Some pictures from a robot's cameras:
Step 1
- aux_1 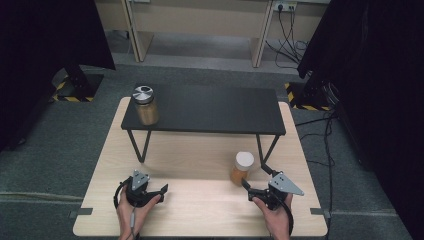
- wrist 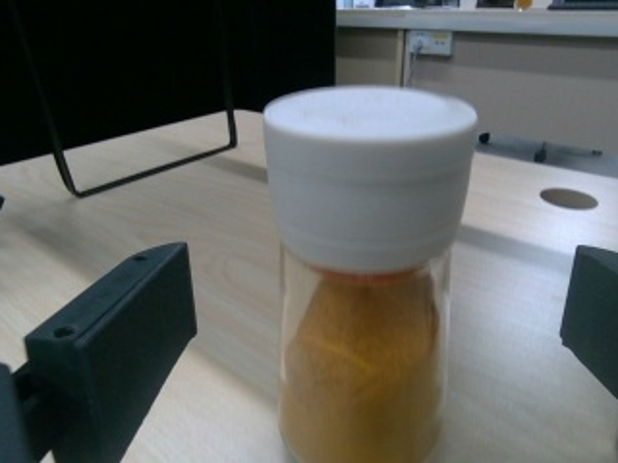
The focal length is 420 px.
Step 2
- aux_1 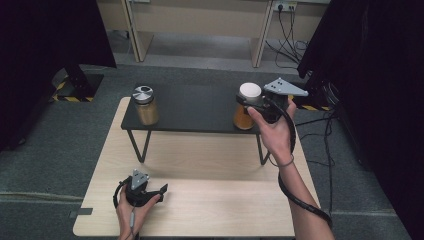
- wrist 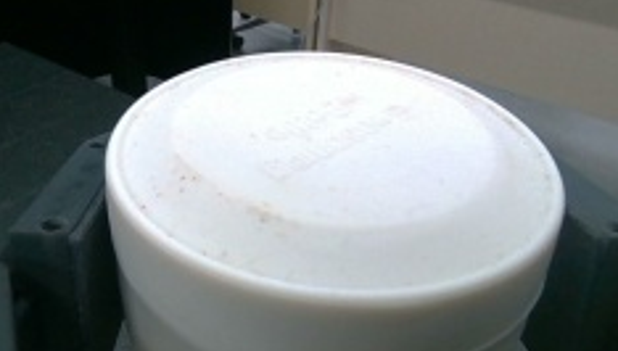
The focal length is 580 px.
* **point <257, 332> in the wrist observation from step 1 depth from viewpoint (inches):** 11
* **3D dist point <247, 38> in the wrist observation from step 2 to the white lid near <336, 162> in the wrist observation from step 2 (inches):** 109
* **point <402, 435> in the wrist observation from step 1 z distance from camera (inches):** 6
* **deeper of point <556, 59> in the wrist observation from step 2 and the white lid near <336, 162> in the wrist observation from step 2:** point <556, 59> in the wrist observation from step 2
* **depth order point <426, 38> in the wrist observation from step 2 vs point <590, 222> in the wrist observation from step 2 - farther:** point <426, 38> in the wrist observation from step 2
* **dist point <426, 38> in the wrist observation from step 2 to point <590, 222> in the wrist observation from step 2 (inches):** 71
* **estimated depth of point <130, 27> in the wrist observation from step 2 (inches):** 61
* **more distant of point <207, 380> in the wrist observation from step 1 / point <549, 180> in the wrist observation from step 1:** point <549, 180> in the wrist observation from step 1
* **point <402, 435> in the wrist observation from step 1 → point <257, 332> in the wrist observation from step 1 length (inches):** 5
